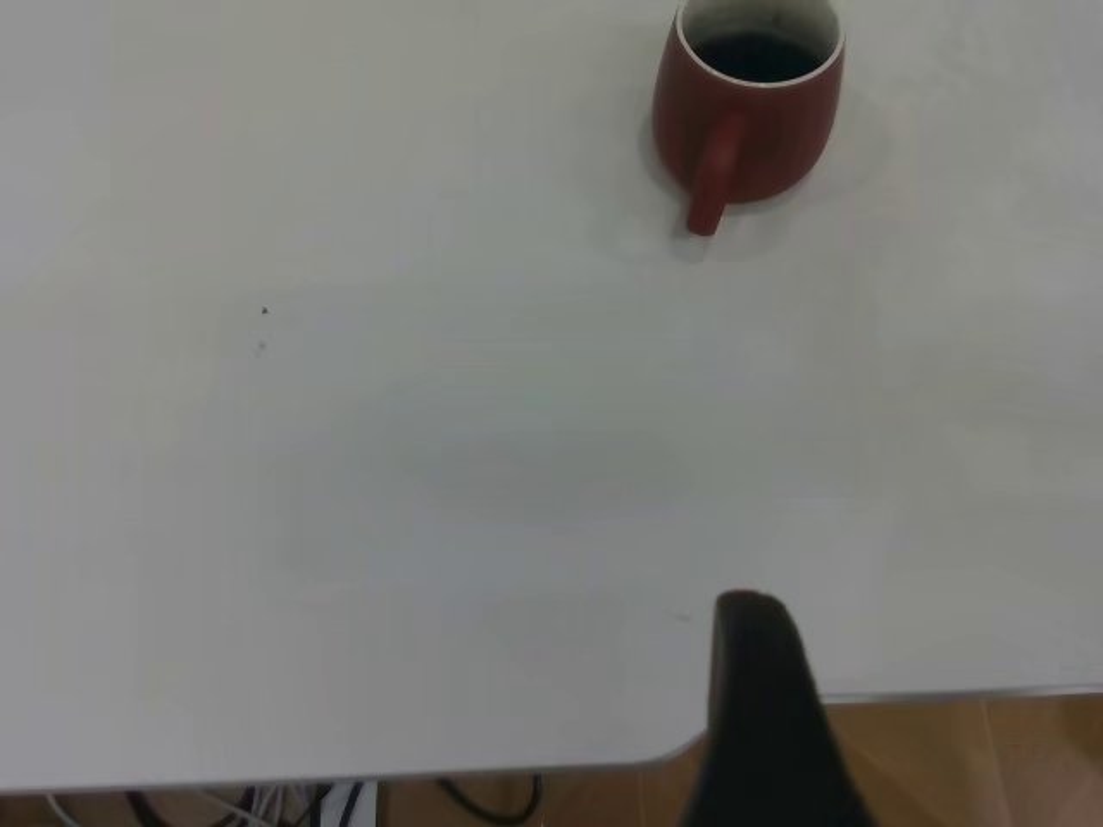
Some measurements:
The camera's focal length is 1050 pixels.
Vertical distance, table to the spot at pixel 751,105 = 3.0 inches
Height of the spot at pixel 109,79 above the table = 0.0 inches
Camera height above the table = 18.7 inches
